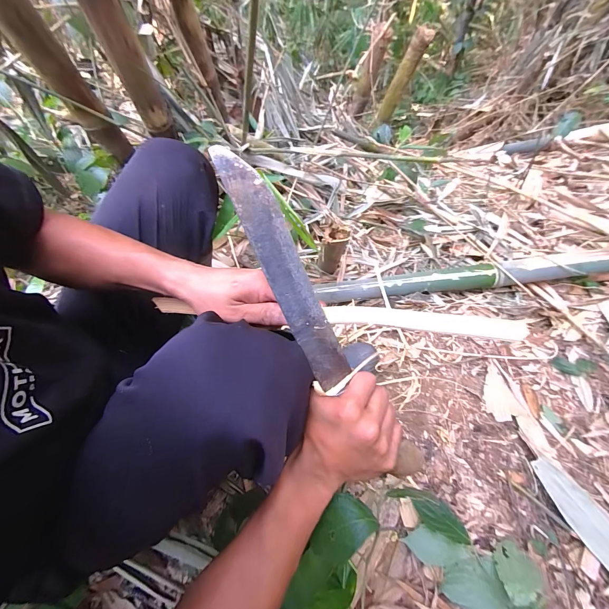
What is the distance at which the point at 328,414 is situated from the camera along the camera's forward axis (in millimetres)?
277

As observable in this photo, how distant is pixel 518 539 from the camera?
1.604 ft

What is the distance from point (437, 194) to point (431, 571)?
1.064m

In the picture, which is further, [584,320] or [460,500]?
[584,320]

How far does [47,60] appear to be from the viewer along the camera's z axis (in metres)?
0.517

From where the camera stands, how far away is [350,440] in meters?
0.269

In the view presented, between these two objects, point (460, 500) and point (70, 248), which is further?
point (460, 500)

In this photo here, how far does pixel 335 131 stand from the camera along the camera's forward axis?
48.08 inches

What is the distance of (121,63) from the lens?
55.4cm

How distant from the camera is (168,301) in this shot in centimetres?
37.9

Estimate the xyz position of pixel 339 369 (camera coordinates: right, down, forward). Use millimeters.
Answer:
(34, 63, 301)

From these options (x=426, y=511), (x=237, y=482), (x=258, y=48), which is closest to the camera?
(x=426, y=511)

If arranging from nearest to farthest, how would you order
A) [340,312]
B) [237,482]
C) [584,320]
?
[340,312] → [237,482] → [584,320]

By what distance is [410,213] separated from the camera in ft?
3.404

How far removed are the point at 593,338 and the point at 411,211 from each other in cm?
59.7

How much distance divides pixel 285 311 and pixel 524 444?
57.7 cm

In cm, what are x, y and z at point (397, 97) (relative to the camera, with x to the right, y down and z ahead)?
(45.4, -100.9, 149.8)

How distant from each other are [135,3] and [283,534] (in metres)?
1.003

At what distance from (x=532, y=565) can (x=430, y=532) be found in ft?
0.455

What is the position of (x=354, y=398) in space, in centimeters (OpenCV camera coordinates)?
(4.5, 8.4, 27.6)

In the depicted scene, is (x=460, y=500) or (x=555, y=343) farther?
(x=555, y=343)

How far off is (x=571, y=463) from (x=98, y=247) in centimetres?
84.0

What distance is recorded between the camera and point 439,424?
1.970 feet
